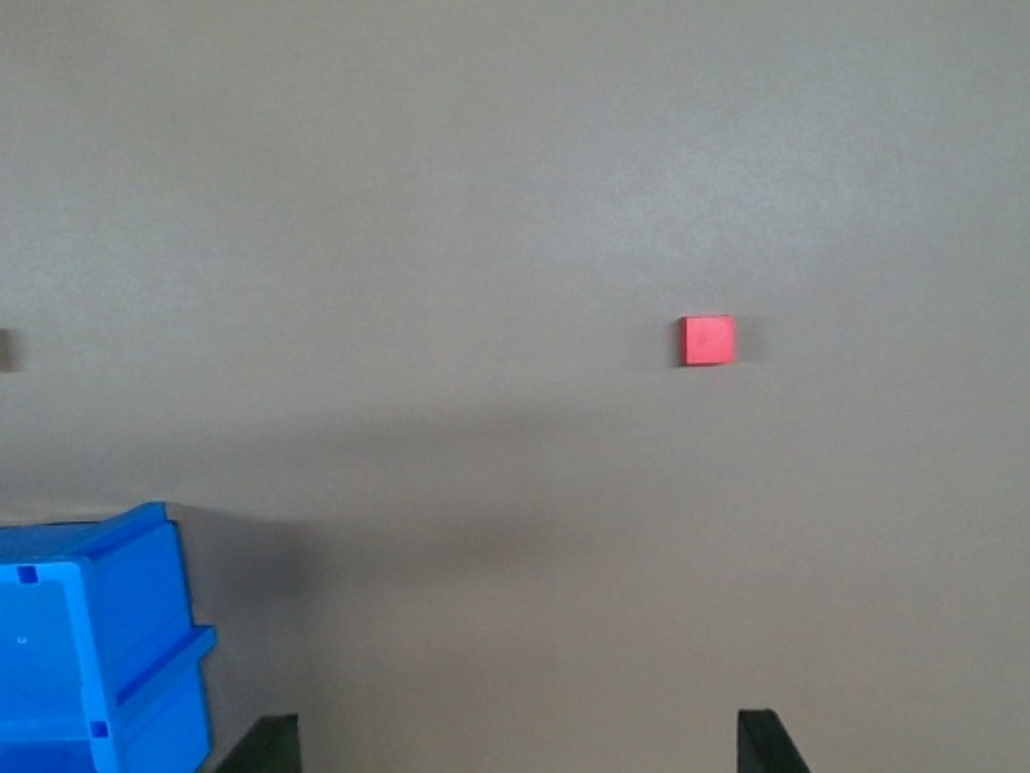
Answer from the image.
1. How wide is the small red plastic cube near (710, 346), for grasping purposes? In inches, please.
1.6 inches.
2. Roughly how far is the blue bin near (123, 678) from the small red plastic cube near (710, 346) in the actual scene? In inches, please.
19.7 inches.
